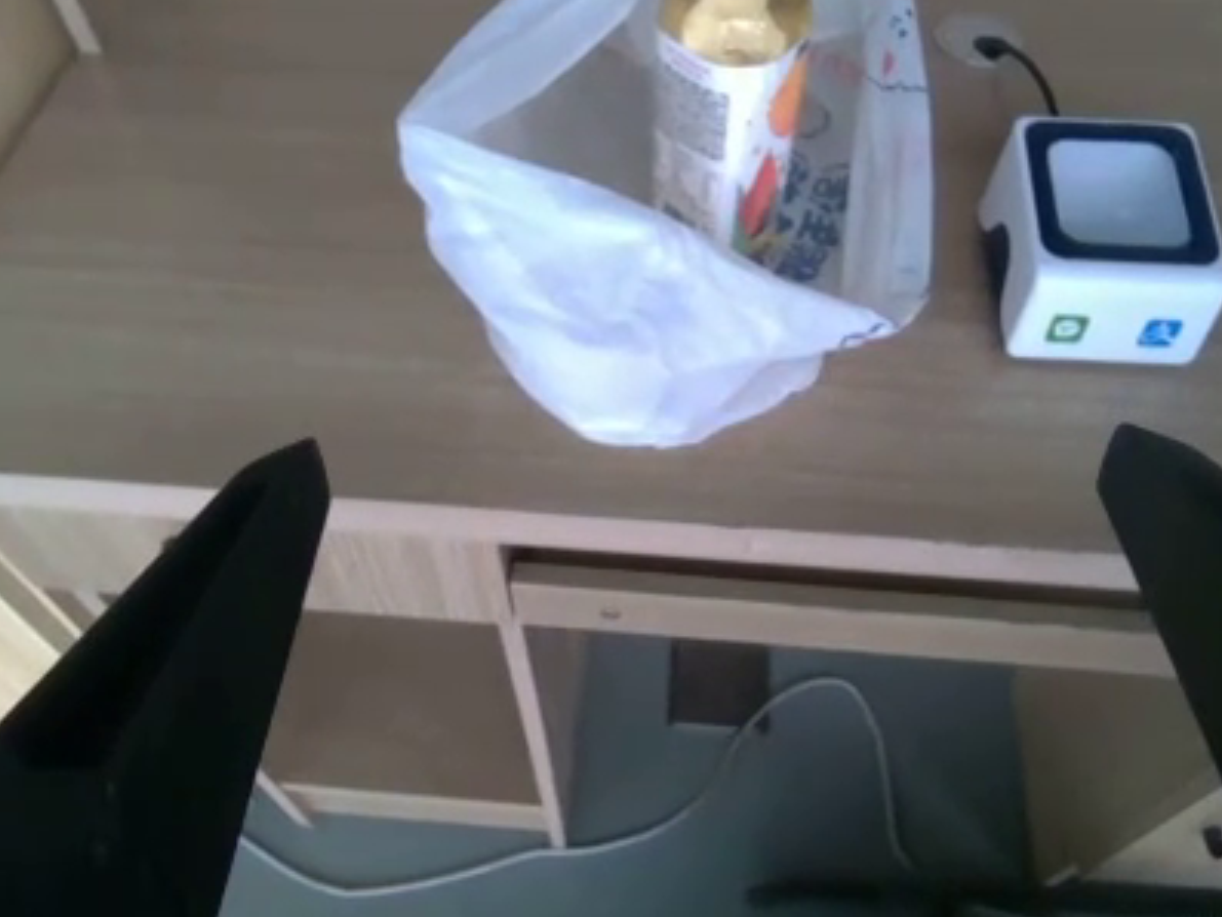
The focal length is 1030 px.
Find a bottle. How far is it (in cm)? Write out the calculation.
Pixel: (734, 20)
Opposite edges: (658, 92), (799, 101)
Apparent span = sqrt((799 - 658)^2 + (101 - 92)^2) = 141 px
Actual span: about 6.7 cm
Distance from the camera = focal length * actual span / apparent span = 1030 * 6.7 / 141 = 48.9 cm
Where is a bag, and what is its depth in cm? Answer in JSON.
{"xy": [654, 336], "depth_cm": 42.5}
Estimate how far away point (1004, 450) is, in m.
0.493
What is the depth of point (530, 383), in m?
0.445
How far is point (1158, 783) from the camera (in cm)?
82.7
